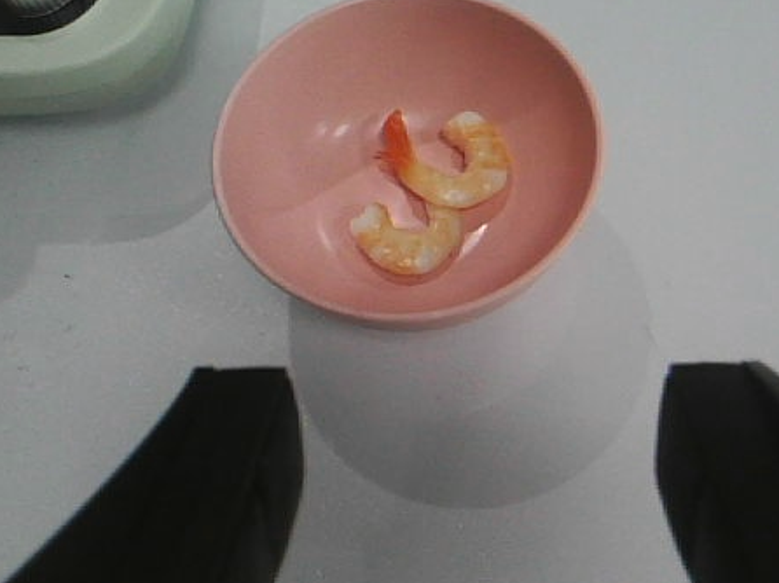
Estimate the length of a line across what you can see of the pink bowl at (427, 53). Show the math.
Physical span ≈ 13.1 cm
Edge pixels: (236, 87), (579, 224)
Apparent span = √((579 - 236)² + (224 - 87)²) = 369 px
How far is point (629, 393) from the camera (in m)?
0.313
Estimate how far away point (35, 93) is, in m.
0.328
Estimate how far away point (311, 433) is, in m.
0.310
